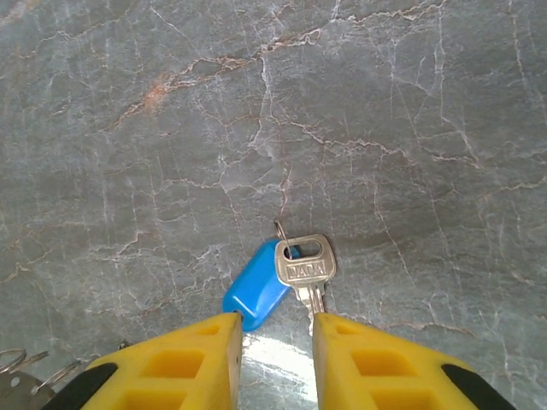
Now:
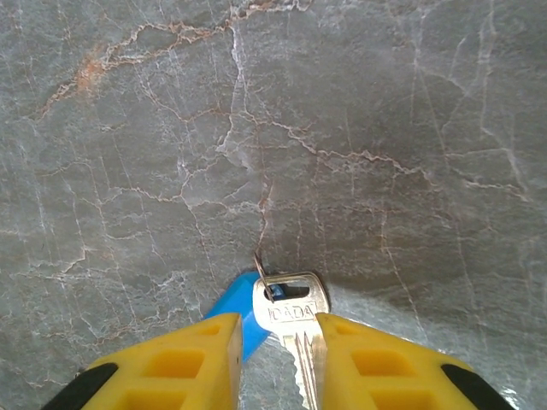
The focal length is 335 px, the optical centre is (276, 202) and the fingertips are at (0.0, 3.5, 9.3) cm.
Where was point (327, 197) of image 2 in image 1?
[332, 176]
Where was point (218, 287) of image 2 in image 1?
[246, 255]
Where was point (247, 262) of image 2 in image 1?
[270, 232]
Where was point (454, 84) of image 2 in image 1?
[420, 88]
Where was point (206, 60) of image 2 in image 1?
[242, 81]
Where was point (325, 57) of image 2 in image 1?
[328, 75]
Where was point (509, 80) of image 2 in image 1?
[457, 83]
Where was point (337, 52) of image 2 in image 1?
[337, 71]
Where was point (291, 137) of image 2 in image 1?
[305, 133]
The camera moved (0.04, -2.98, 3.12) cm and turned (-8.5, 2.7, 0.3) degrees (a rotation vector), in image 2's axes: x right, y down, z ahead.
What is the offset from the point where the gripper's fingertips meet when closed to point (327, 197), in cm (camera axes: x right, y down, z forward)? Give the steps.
Match in image 1: (332, 176)
Lens distortion: small
Without the rotation = (332, 176) rotated by (8.5, -2.7, -0.3) degrees = (317, 125)
Disparity in y = 125 - 197 = -72 px
Pixels from centre = 125 - 202 = -77 px
Depth = (focal length · move down - pixels from centre · move ahead) / disparity = (335 · (-2.98) - (-77) · 3.12) / (-72) = (-998.3 - (-240.24)) / (-72) = -758.06 / (-72) = 10.5 cm
Right of the camera = (x - centre x) · depth / focal length = (327 - 276) · 10.5 / 335 = 1.6 cm
Down from the camera = (y - centre y) · depth / focal length = (197 - 202) · 10.5 / 335 = -0.2 cm
From the fingertips = (right, down, depth) - fingertips = (1.6, -0.2, 10.5) - (0.0, 3.5, 9.3) = (1.6, -3.7, 1.2) cm
Between the fingers? no
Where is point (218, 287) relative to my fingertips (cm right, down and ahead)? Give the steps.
Match in image 1: (246, 255)
Lens distortion: small
Without the rotation = (246, 255) rotated by (8.5, -2.7, -0.3) degrees = (231, 205)
Disparity in y = 205 - 287 = -82 px
Pixels from centre = 205 - 202 = 3 px
Depth = (focal length · move down - pixels from centre · move ahead) / disparity = (335 · (-2.98) - 3 · 3.12) / (-82) = (-998.3 - 9.36) / (-82) = -1007.66 / (-82) = 12.3 cm
Right of the camera = (x - centre x) · depth / focal length = (218 - 276) · 12.3 / 335 = -2.1 cm
Down from the camera = (y - centre y) · depth / focal length = (287 - 202) · 12.3 / 335 = 3.1 cm
From the fingertips = (right, down, depth) - fingertips = (-2.1, 3.1, 12.3) - (0.0, 3.5, 9.3) = (-2.1, -0.4, 3.0) cm
Between the fingers? no
